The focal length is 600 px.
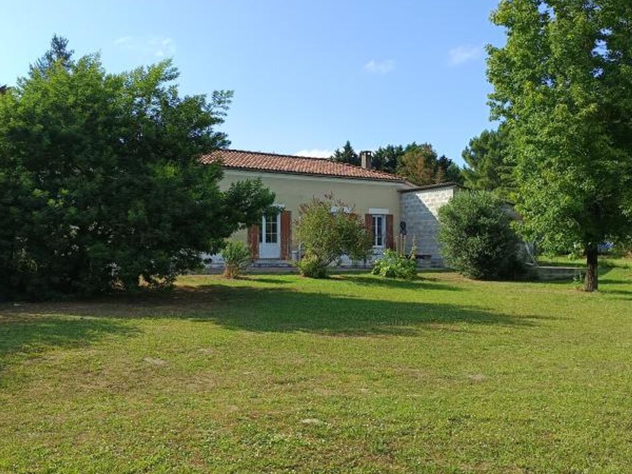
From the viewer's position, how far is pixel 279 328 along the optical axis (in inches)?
369

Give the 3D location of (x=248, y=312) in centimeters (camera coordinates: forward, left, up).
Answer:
(1121, 127, -141)

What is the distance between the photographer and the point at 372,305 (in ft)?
42.4

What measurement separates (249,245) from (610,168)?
12262mm

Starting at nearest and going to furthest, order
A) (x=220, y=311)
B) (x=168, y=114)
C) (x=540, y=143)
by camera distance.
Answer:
(x=220, y=311), (x=168, y=114), (x=540, y=143)

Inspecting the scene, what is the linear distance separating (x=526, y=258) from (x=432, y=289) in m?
7.19

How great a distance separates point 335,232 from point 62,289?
864 centimetres

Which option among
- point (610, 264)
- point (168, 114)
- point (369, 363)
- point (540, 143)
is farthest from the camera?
point (610, 264)

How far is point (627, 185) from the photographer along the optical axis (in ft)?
51.8

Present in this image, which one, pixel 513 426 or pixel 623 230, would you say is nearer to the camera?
pixel 513 426

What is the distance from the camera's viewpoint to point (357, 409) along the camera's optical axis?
4.99m

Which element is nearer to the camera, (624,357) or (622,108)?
(624,357)

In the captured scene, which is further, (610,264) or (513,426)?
(610,264)

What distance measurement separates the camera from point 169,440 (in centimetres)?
419

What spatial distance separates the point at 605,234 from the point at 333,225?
302 inches

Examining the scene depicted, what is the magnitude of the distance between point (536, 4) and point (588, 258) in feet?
23.6

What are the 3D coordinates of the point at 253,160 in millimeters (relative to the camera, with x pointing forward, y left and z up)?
(25675, 2701, 3284)

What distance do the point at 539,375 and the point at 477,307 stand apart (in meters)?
6.50

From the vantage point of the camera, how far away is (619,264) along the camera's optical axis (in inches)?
1048

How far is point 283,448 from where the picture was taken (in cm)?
406

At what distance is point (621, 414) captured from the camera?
505 centimetres

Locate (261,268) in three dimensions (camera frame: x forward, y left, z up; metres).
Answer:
(22.29, 2.03, -1.19)

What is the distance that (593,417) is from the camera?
4936 mm
